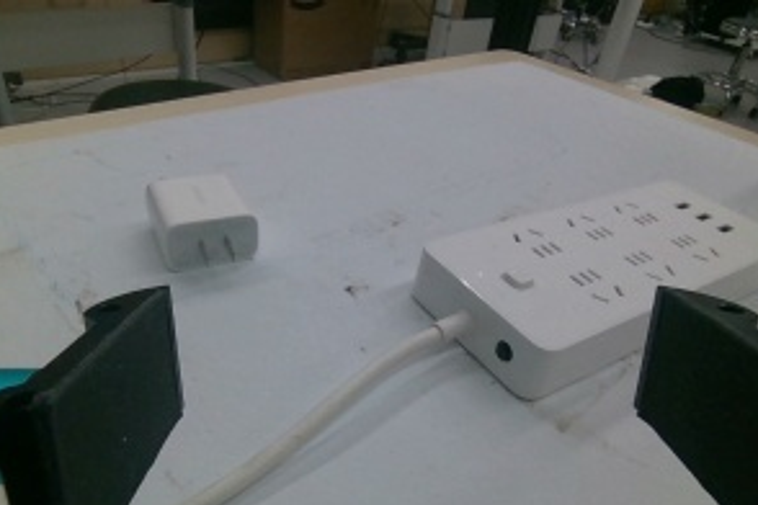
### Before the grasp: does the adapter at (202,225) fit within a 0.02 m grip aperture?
No.

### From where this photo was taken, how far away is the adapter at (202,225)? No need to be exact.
Roughly 27 cm from the viewpoint.

